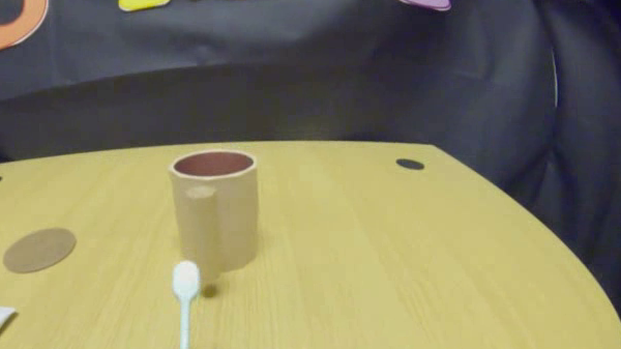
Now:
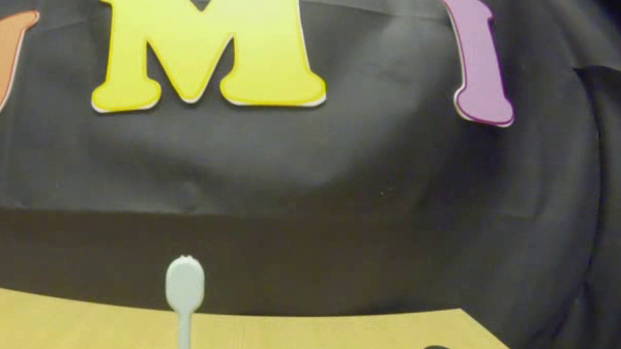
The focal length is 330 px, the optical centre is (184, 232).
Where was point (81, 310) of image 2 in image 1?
[130, 153]
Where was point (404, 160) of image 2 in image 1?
[356, 27]
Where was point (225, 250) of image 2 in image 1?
[232, 89]
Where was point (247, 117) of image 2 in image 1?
[238, 4]
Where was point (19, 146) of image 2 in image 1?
[63, 42]
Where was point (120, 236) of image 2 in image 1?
[155, 92]
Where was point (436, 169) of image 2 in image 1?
[383, 34]
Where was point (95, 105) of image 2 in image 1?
[122, 6]
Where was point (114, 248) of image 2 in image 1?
[151, 101]
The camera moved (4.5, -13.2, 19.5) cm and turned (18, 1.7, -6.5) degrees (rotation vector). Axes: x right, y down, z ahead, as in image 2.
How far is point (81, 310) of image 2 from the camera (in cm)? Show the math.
Same point in image 1: (130, 153)
Lens distortion: too large to triangulate
Estimated depth ~ 51.8 cm
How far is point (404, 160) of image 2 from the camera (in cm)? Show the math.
Same point in image 1: (356, 27)
Lens distortion: too large to triangulate
Estimated depth ~ 39.5 cm
